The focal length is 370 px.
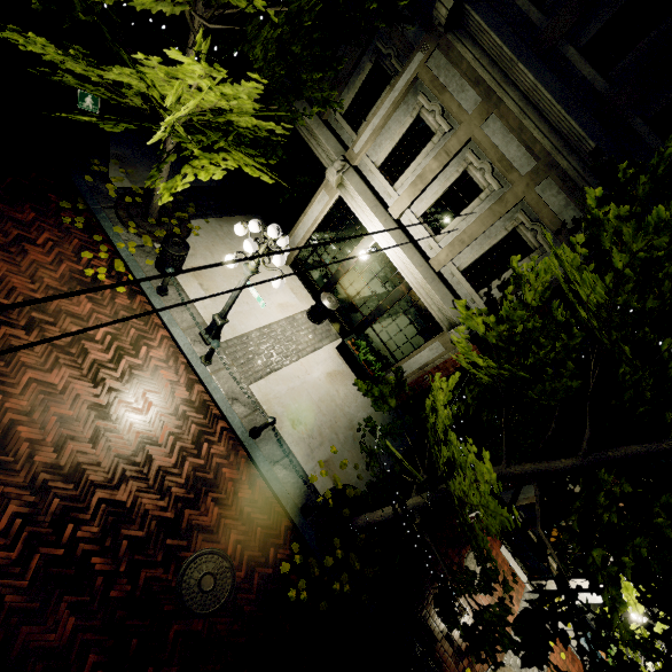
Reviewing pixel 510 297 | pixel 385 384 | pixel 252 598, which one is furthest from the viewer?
pixel 252 598

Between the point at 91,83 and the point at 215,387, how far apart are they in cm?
1027

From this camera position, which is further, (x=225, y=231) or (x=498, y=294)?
(x=225, y=231)

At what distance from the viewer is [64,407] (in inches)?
254

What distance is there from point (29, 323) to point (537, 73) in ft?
33.2

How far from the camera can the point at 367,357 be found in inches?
412

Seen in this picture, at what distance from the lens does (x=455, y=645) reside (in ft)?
26.7

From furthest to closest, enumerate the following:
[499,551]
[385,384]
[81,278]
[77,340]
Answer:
[499,551] → [81,278] → [77,340] → [385,384]

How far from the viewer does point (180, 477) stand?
6906mm

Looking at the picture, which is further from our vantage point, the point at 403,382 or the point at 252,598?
the point at 252,598

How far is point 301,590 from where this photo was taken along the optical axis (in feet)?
23.1

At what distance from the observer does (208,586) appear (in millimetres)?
6233

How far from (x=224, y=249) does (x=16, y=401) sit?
20.1ft

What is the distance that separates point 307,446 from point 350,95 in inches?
338

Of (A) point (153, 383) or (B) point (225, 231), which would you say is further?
(B) point (225, 231)

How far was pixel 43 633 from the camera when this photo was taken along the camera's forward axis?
4.90 metres

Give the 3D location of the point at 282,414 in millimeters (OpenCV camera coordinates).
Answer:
(-1286, 1901, 8733)

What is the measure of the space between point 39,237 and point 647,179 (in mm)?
10328

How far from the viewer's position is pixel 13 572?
16.6 ft

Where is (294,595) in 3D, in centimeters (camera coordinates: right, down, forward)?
(-81, 502, 692)

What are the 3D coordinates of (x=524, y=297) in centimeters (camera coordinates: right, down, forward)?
(255, -51, 505)

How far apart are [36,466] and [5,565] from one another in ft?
4.60

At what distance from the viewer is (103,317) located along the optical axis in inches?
303
